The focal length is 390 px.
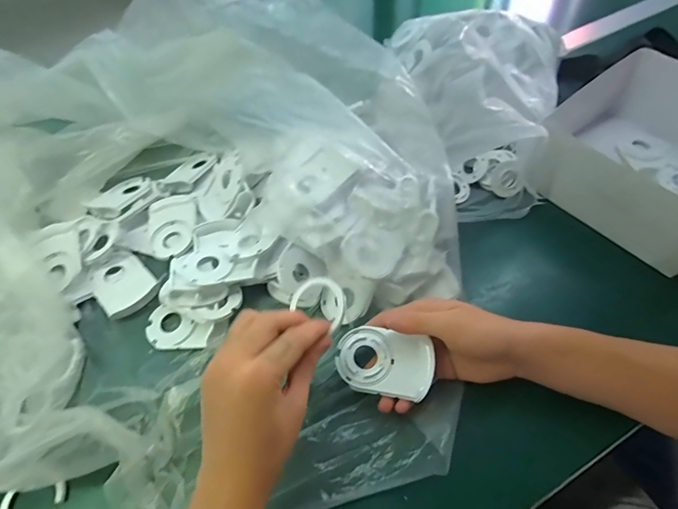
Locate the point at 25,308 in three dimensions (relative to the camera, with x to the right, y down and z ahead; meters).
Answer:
(-0.318, 0.054, 0.395)

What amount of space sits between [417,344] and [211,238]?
261 millimetres

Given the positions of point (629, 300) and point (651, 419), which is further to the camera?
point (629, 300)

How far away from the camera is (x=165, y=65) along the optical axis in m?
0.55

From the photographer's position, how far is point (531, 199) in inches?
18.57

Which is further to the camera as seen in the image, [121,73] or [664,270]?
[121,73]

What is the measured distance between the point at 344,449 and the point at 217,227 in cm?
27.4

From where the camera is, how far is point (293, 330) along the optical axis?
271mm

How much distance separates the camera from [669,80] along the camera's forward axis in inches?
19.59

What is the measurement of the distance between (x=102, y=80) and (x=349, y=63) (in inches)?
12.98

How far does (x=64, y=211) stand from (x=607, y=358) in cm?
63.0

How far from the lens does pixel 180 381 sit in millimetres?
352

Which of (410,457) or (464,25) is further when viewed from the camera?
(464,25)

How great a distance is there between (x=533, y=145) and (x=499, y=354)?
26.1cm

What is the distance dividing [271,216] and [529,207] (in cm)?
30.7

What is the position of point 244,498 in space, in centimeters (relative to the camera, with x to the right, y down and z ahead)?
(-6.0, 15.4, 24.7)

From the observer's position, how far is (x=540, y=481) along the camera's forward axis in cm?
38.7

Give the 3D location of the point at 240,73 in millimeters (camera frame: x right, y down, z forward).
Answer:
(-130, -239, 515)

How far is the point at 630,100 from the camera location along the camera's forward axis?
0.55 metres

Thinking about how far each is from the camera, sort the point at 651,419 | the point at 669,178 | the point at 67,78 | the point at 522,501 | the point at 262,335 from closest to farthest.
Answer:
1. the point at 262,335
2. the point at 651,419
3. the point at 522,501
4. the point at 669,178
5. the point at 67,78

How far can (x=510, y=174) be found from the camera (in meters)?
0.49

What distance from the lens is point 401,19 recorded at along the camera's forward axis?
2.24 metres

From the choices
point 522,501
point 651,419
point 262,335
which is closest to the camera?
point 262,335
